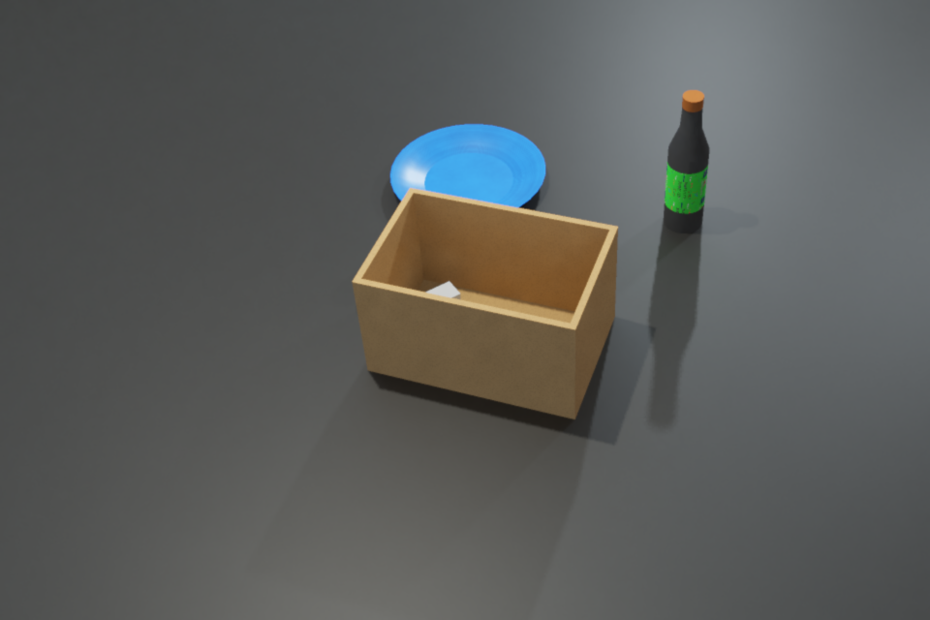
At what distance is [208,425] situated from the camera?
1625 millimetres

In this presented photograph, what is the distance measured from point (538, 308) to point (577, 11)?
2.672ft

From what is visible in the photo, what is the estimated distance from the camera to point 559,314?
172.9 cm

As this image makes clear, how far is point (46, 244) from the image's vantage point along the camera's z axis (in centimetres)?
191.5

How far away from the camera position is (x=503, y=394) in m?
1.610

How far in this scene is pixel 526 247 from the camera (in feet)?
5.503

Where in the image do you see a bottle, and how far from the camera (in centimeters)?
(687, 169), 175.3 centimeters

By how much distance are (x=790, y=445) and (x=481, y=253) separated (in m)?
0.499

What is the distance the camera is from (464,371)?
1605 millimetres

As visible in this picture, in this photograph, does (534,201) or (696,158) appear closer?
(696,158)

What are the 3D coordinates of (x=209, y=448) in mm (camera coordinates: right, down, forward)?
(-338, 183, 1597)

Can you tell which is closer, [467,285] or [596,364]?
[596,364]

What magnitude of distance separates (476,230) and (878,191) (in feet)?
2.173

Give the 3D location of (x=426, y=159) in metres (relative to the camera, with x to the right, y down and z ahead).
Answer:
(-0.063, -0.249, 1.996)

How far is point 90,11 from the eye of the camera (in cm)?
242.4

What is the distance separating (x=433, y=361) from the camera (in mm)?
1614

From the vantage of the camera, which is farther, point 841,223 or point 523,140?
point 523,140

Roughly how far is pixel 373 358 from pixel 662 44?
36.41 inches
